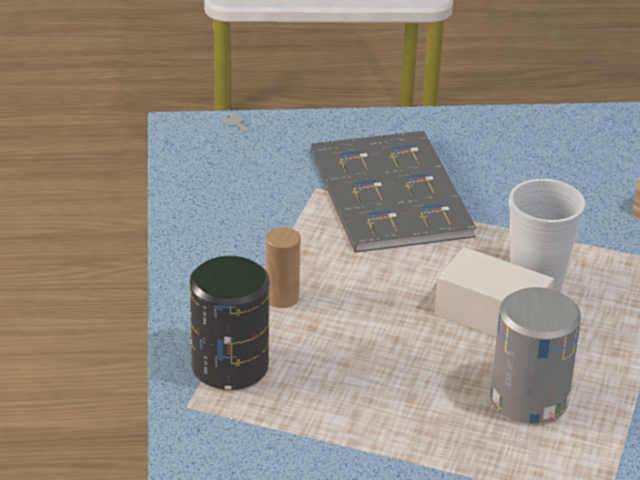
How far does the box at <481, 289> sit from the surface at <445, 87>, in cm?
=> My estimate is 206 cm.
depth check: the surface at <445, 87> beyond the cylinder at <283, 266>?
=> yes
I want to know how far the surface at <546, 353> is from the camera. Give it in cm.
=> Roughly 156 cm from the viewpoint.
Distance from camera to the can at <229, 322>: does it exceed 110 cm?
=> yes
